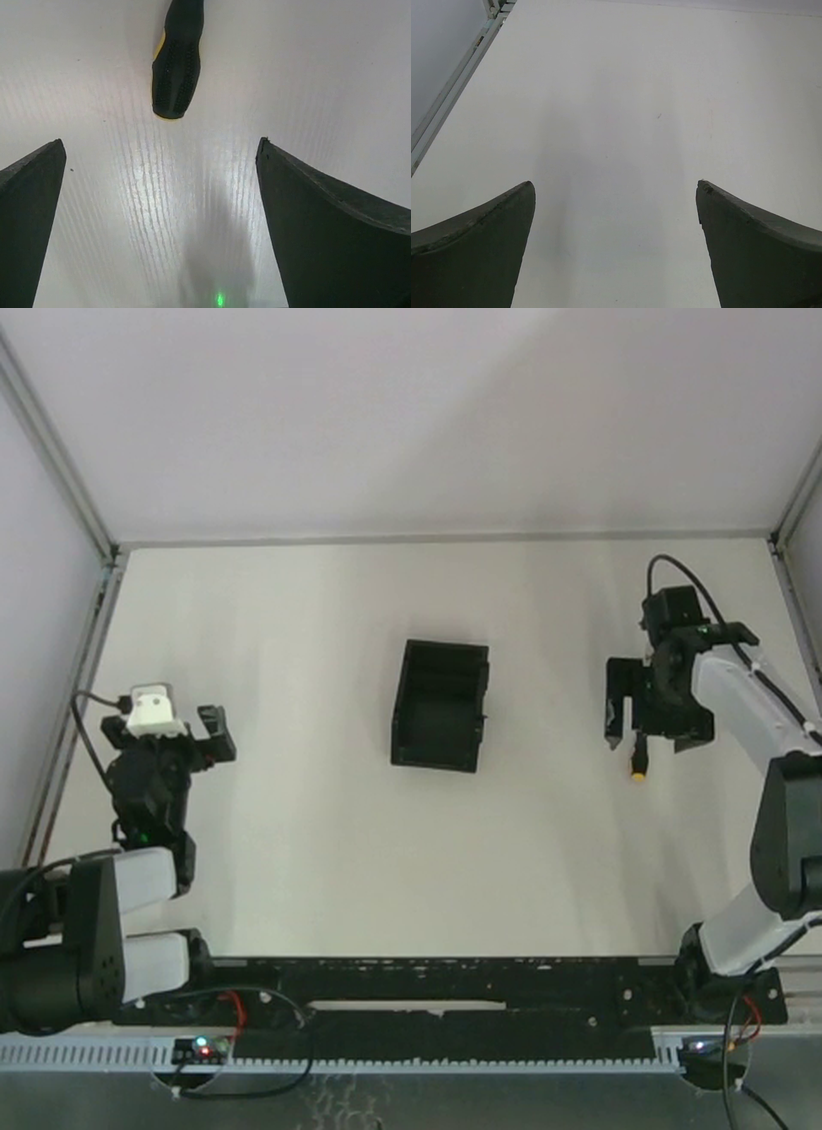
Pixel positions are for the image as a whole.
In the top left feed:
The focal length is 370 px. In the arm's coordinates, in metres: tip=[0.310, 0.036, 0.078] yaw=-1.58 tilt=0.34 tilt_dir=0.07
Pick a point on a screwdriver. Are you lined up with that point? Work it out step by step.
Screwdriver: at (177, 46)
Spot straight below the gripper: (162, 93)
Gap right in the picture ~ 0.008 m
Gap up in the picture ~ 0.024 m
Picture right, in the arm's axes = (cos(yaw), sin(yaw)) = (cos(-1.58), sin(-1.58)) = (-0.009, -1.000)
Picture up, in the arm's axes = (-sin(yaw), cos(yaw)) = (1.000, -0.009)
Move = gap right * picture right + gap up * picture up = 0.008 * (-0.009, -1.000) + 0.024 * (1.000, -0.009) = (0.024, -0.008) m
Goal = tip + move = (0.310, 0.036) + (0.024, -0.008) = (0.334, 0.028) m
Length of the move = sqrt(0.024**2 + (-0.008)**2) = 0.025 m
Lined up (within 0.02 m)? 0.025 >= 0.02, so no
